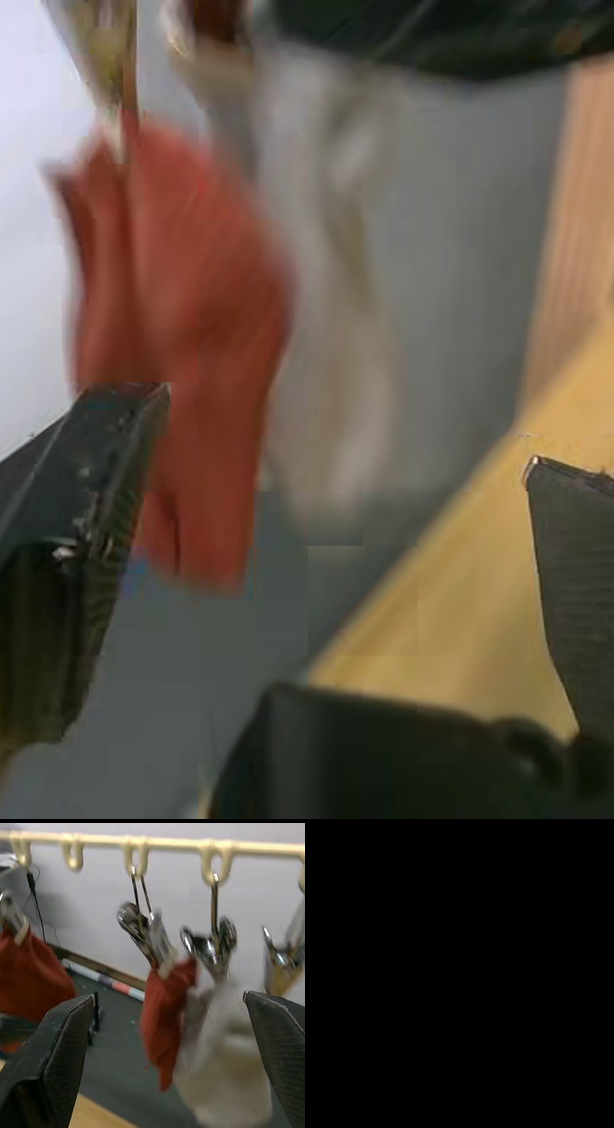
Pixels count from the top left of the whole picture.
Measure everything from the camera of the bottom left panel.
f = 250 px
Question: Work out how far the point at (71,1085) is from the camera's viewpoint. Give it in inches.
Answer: Its depth is about 2.9 in.

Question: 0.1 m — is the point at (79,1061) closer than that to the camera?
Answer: yes

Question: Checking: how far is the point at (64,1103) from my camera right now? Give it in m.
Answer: Roughly 0.070 m.

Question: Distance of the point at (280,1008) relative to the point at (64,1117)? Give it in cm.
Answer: I'd say 7.4 cm.

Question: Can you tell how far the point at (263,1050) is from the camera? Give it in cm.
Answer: Its depth is about 9.1 cm.

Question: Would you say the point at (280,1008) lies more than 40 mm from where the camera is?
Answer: yes

